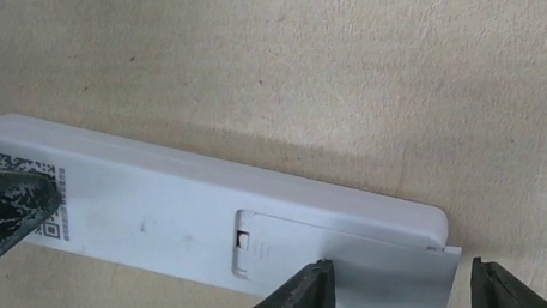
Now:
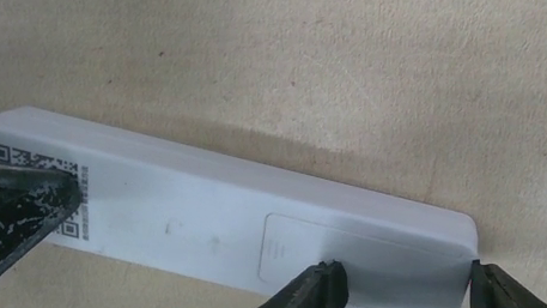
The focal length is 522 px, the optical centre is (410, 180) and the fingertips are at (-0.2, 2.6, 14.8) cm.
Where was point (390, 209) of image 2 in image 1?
[363, 203]
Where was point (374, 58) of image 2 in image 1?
[336, 53]
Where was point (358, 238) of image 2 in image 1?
[331, 233]
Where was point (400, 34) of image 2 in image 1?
[360, 27]
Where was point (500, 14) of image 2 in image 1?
[457, 3]
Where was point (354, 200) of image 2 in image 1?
[327, 196]
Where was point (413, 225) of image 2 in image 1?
[385, 220]
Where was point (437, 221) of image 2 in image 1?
[408, 214]
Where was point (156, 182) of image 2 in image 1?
[129, 182]
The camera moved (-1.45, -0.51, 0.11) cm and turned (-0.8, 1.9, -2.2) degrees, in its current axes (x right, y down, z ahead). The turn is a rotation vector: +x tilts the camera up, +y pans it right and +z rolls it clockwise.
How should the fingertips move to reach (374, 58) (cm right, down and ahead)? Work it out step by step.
Same point in image 1: (336, 53)
Lens distortion: small
Without the rotation = (336, 53) rotated by (0.8, -1.9, 2.2) degrees = (323, 41)
Parallax in x = 323 − 374 = -51 px
Pixels from centre = 323 − 410 = -87 px
Depth = (focal length × move right − pixels from centre × move ahead) / parallax = (522 × (-1.45) − (-87) × 0.11) / (-51) = (-756.9 − (-9.57)) / (-51) = -747.33 / (-51) = 14.7 cm
Right of the camera = (x − centre x) × depth / focal length = (374 − 410) × 14.7 / 522 = -1.0 cm
Down from the camera = (y − centre y) × depth / focal length = (58 − 180) × 14.7 / 522 = -3.4 cm
Offset = (right, down, depth) − fingertips = (-1.0, -3.4, 14.7) − (-0.2, 2.6, 14.8) = (-0.8, -6.0, -0.1) cm
Would the fingertips close on that exact spot? no
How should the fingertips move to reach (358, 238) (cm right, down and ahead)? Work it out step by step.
Same point in image 1: (331, 233)
Lens distortion: small
Without the rotation = (331, 233) rotated by (0.8, -1.9, 2.2) degrees = (311, 223)
Parallax in x = 311 − 358 = -47 px
Pixels from centre = 311 − 410 = -99 px
Depth = (focal length × move right − pixels from centre × move ahead) / parallax = (522 × (-1.45) − (-99) × 0.11) / (-47) = (-756.9 − (-10.89)) / (-47) = -746.01 / (-47) = 15.9 cm
Right of the camera = (x − centre x) × depth / focal length = (358 − 410) × 15.9 / 522 = -1.6 cm
Down from the camera = (y − centre y) × depth / focal length = (238 − 180) × 15.9 / 522 = 1.8 cm
Offset = (right, down, depth) − fingertips = (-1.6, 1.8, 15.9) − (-0.2, 2.6, 14.8) = (-1.4, -0.8, 1.1) cm
Would the fingertips close on that exact spot? maybe
